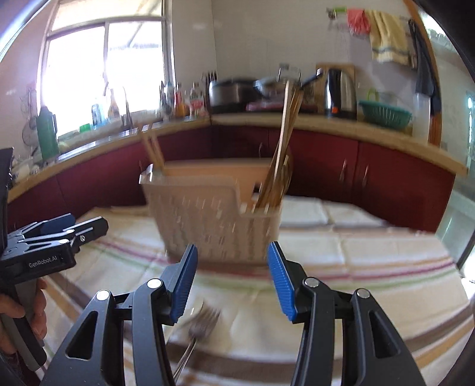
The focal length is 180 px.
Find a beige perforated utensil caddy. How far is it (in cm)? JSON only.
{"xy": [200, 202], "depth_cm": 20.5}
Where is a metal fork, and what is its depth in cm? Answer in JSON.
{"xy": [202, 324], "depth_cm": 18.1}
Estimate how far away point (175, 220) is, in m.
0.232
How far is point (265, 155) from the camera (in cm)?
73.2
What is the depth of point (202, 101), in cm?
105.8
